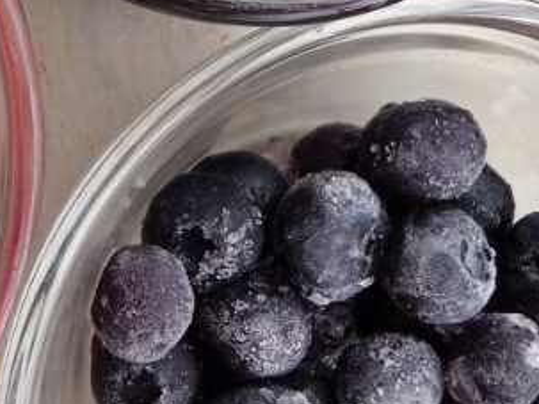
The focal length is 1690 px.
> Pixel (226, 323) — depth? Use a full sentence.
From the viewpoint of this photo, pixel (226, 323) is 7.5 inches away.
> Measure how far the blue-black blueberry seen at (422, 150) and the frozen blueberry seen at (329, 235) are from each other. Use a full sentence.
Between the blue-black blueberry seen at (422, 150) and the frozen blueberry seen at (329, 235), the distance is 0.6 inches.
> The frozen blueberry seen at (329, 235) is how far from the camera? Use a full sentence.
The frozen blueberry seen at (329, 235) has a depth from the camera of 7.4 inches.
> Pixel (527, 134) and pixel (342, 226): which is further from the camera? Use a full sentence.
When pixel (527, 134) and pixel (342, 226) are compared by camera distance, the farther is pixel (527, 134).
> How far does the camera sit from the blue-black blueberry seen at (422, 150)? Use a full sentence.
From where the picture was taken, the blue-black blueberry seen at (422, 150) is about 7.5 inches away.
